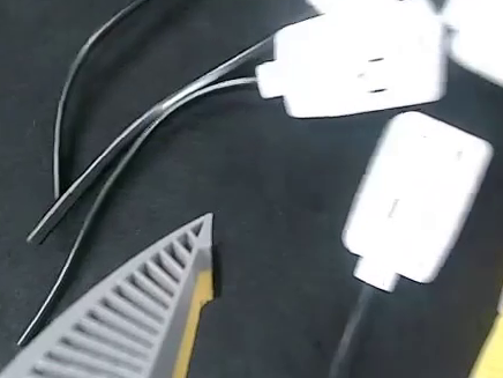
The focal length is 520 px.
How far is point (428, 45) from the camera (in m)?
0.166
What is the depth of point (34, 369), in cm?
8.2
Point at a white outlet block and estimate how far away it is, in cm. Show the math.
Position in the image: (417, 192)
Edges: (374, 287), (447, 123)
Apparent size = √((447 − 374)² + (287 − 123)²) = 180 px
Physical size ≈ 6.2 cm
Distance = focal length × physical size ÷ apparent size = 520 × 6.2 ÷ 180 = 17.9 cm
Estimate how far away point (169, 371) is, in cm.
9.0
